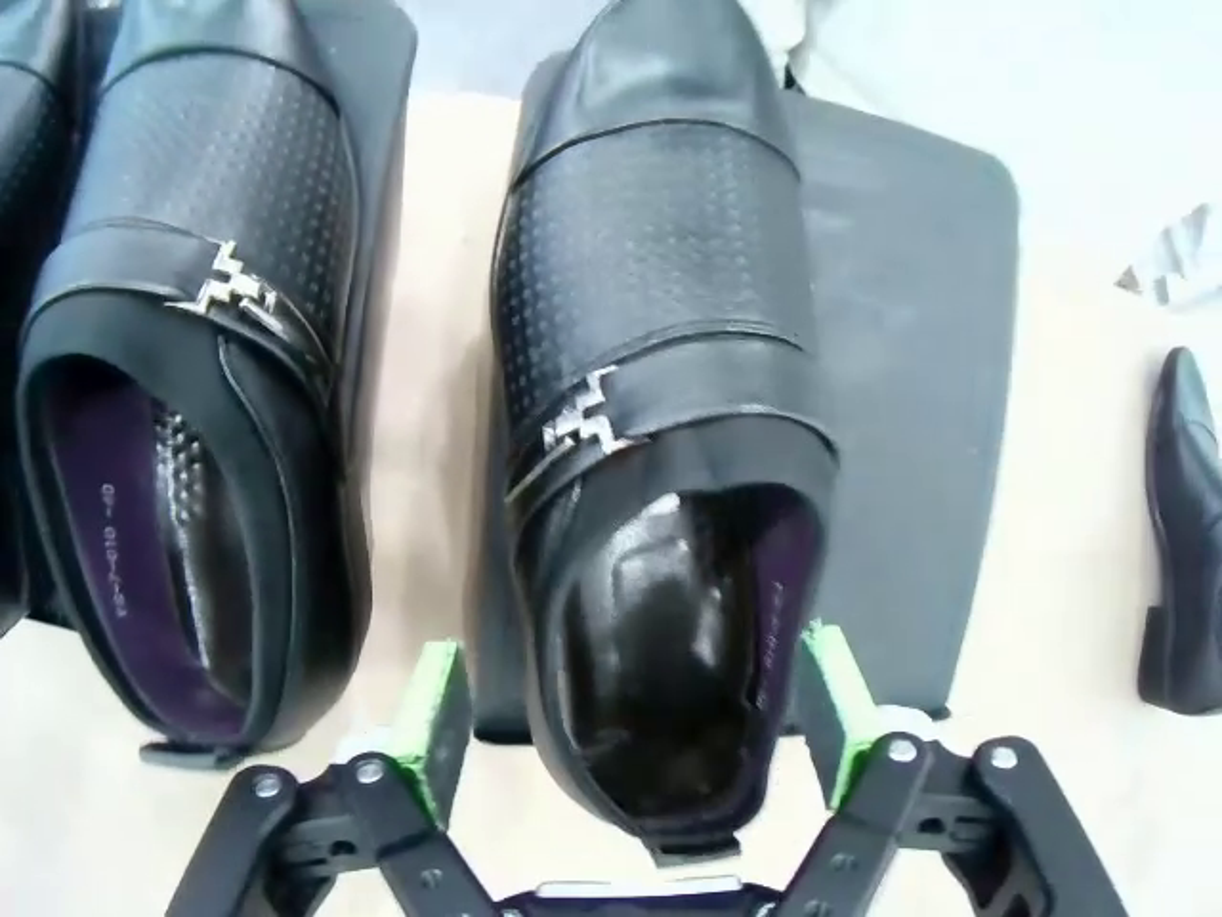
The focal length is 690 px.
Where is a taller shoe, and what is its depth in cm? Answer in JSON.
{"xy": [673, 459], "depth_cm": 14.4}
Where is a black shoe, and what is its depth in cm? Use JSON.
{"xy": [1180, 650], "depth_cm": 34.8}
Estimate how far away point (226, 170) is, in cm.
15.1
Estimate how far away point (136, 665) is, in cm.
15.6
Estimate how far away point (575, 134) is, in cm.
17.8
